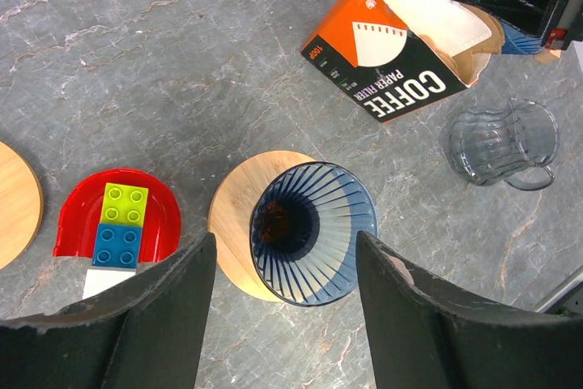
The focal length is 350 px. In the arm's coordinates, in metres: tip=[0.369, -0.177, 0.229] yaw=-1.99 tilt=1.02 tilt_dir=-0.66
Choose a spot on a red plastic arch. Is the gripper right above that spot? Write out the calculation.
Red plastic arch: pixel (82, 208)
Going straight down, the gripper lands at: (228, 235)
Gap right in the picture ≈ -0.108 m
Gap up in the picture ≈ 0.022 m
Picture right, in the arm's axes = (cos(yaw), sin(yaw)) = (cos(-1.99), sin(-1.99)) = (-0.407, -0.913)
Picture up, in the arm's axes = (-sin(yaw), cos(yaw)) = (0.913, -0.407)
Move = gap right × picture right + gap up × picture up = -0.108 × (-0.407, -0.913) + 0.022 × (0.913, -0.407) = (0.064, 0.090) m
New position = tip + move = (0.369, -0.177) + (0.064, 0.090) = (0.433, -0.087) m
Length of the move = √(0.064² + 0.090²) = 0.110 m
Lined up (within 0.02 m)? 0.110 ≥ 0.02, so no
